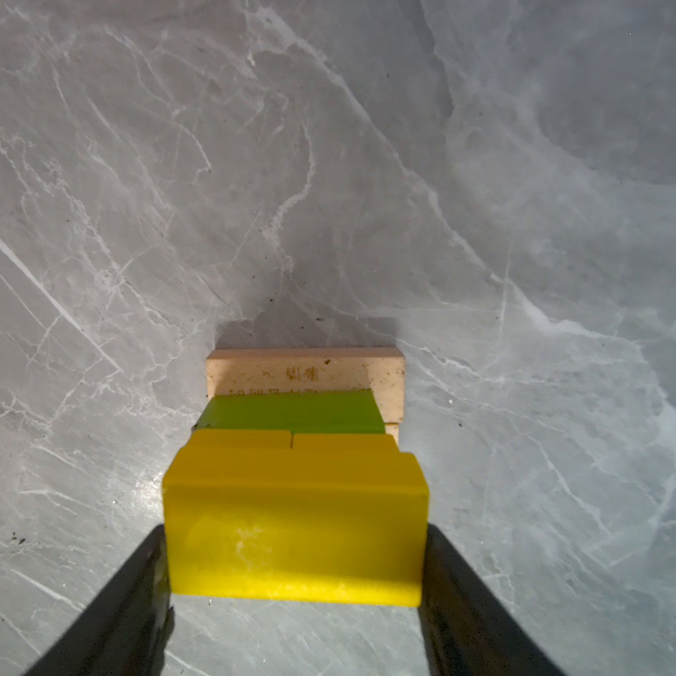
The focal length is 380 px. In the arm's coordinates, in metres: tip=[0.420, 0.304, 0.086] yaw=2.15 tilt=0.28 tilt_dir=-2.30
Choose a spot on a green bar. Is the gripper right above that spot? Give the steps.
Green bar: pixel (294, 413)
Going straight down, the gripper lands at: (291, 544)
Gap right in the image ≈ -0.002 m
Gap up in the image ≈ 0.017 m
Image right, in the arm's axes = (cos(yaw), sin(yaw)) = (cos(2.15), sin(2.15)) = (-0.547, 0.837)
Image up, in the arm's axes = (-sin(yaw), cos(yaw)) = (-0.837, -0.547)
Move = gap right × image right + gap up × image up = -0.002 × (-0.547, 0.837) + 0.017 × (-0.837, -0.547) = (-0.013, -0.011) m
Goal = tip + move = (0.420, 0.304) + (-0.013, -0.011) = (0.407, 0.293) m
Distance to move = √((-0.013)² + (-0.011)²) = 0.017 m
Lined up (within 0.02 m)? 0.017 < 0.02, so yes
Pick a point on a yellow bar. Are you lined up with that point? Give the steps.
Yellow bar: pixel (294, 497)
Going straight down, the gripper lands at: (291, 544)
Gap right in the image ≈ 0.001 m
Gap up in the image ≈ 0.016 m
Image right, in the arm's axes = (cos(yaw), sin(yaw)) = (cos(2.15), sin(2.15)) = (-0.547, 0.837)
Image up, in the arm's axes = (-sin(yaw), cos(yaw)) = (-0.837, -0.547)
Move = gap right × image right + gap up × image up = 0.001 × (-0.547, 0.837) + 0.016 × (-0.837, -0.547) = (-0.014, -0.008) m
Goal = tip + move = (0.420, 0.304) + (-0.014, -0.008) = (0.406, 0.296) m
Distance to move = √((-0.014)² + (-0.008)²) = 0.016 m
Lined up (within 0.02 m)? 0.016 < 0.02, so yes
